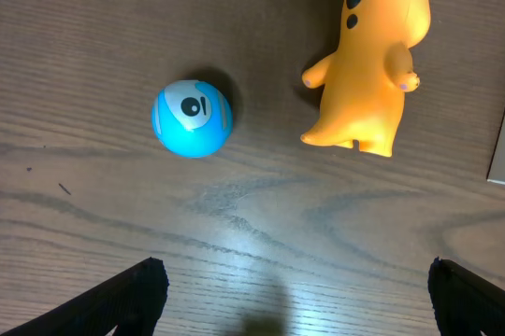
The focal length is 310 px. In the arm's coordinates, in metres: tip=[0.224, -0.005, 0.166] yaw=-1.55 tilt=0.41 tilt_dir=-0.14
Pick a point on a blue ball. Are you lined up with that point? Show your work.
Blue ball: at (192, 113)
Where the gripper would land: (280, 195)
Error right in the image ~ -0.063 m
Error up in the image ~ 0.065 m
Image right, in the arm's axes = (cos(yaw), sin(yaw)) = (cos(-1.55), sin(-1.55)) = (0.021, -1.000)
Image up, in the arm's axes = (-sin(yaw), cos(yaw)) = (1.000, 0.021)
Move = error right * image right + error up * image up = -0.063 * (0.021, -1.000) + 0.065 * (1.000, 0.021) = (0.064, 0.064) m
Target = tip + move = (0.224, -0.005) + (0.064, 0.064) = (0.288, 0.059) m
Distance to move = sqrt(0.064**2 + 0.064**2) = 0.091 m
Lined up (within 0.02 m)? 0.091 >= 0.02, so no
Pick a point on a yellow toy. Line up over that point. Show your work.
Yellow toy: at (366, 74)
Where the gripper would land: (280, 195)
Error right in the image ~ 0.057 m
Error up in the image ~ 0.093 m
Image right, in the arm's axes = (cos(yaw), sin(yaw)) = (cos(-1.55), sin(-1.55)) = (0.021, -1.000)
Image up, in the arm's axes = (-sin(yaw), cos(yaw)) = (1.000, 0.021)
Move = error right * image right + error up * image up = 0.057 * (0.021, -1.000) + 0.093 * (1.000, 0.021) = (0.094, -0.055) m
Target = tip + move = (0.224, -0.005) + (0.094, -0.055) = (0.318, -0.060) m
Distance to move = sqrt(0.094**2 + (-0.055)**2) = 0.109 m
Lined up to begin with (within 0.02 m)? 0.109 >= 0.02, so no
